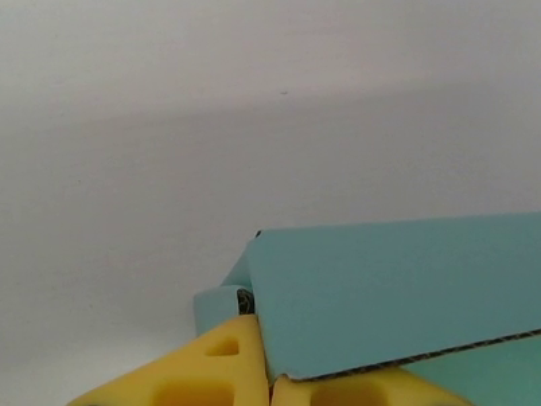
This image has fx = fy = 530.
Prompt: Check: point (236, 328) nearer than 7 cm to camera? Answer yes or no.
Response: No

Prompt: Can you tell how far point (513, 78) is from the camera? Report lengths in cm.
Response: About 23.0 cm

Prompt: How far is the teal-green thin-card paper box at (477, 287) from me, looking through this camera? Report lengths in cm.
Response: About 8.3 cm

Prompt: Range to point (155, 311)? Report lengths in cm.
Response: About 18.4 cm

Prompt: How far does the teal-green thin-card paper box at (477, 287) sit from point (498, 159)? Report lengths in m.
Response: About 0.157 m

